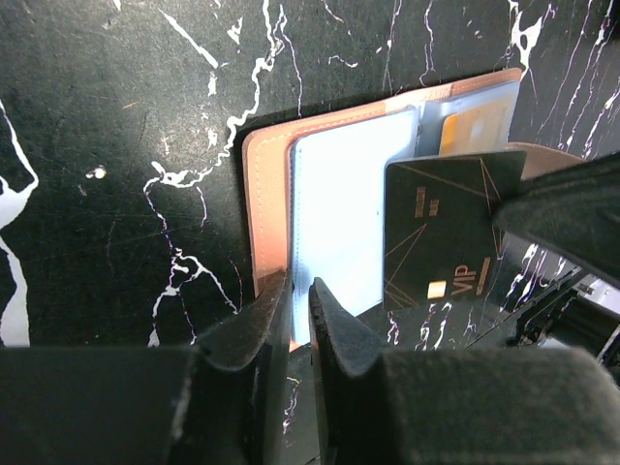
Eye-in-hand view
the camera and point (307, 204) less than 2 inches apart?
no

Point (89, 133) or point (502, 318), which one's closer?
point (89, 133)

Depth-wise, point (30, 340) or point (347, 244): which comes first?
point (30, 340)

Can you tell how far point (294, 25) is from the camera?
~4.4 inches

